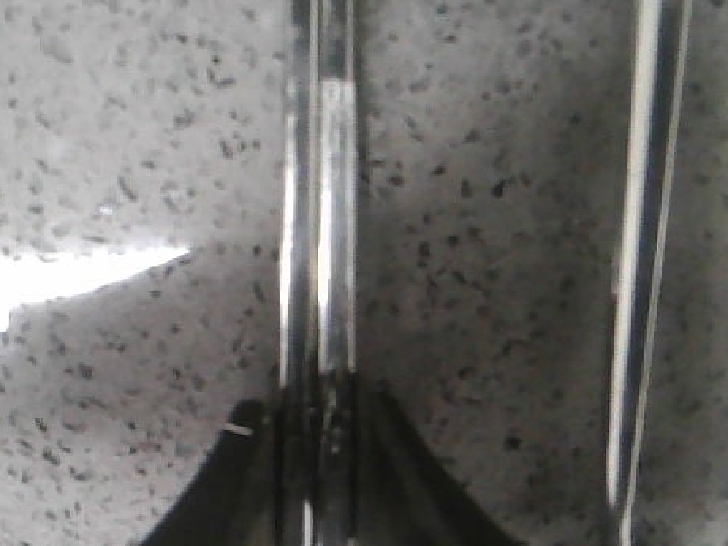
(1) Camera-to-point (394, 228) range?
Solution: From where the picture was taken, point (394, 228) is about 11.8 cm away.
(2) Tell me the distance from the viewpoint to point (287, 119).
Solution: The estimated depth of point (287, 119) from the camera is 11.2 cm.
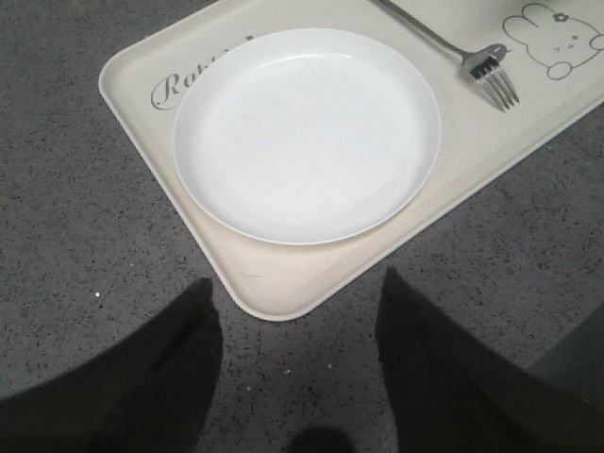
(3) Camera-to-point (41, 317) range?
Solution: From where the picture was taken, point (41, 317) is about 29.0 cm away.
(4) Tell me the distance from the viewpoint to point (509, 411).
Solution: The estimated depth of point (509, 411) from the camera is 6.6 cm.
